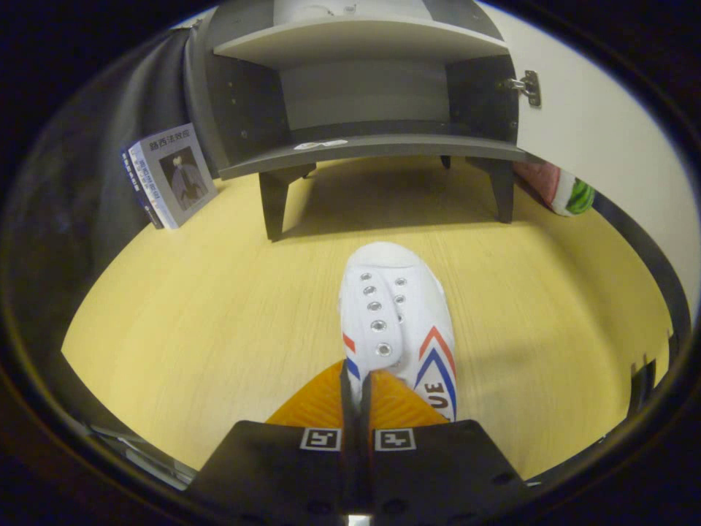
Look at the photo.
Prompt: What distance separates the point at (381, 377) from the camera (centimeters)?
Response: The depth is 11.7 cm.

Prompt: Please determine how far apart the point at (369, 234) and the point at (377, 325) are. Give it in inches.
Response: Roughly 6.9 in.

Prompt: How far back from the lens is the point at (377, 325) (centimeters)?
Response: 14.0 cm or so.

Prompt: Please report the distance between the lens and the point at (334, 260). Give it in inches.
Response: About 10.5 in.

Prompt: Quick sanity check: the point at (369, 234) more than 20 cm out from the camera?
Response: Yes.

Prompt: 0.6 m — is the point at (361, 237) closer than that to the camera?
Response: Yes.

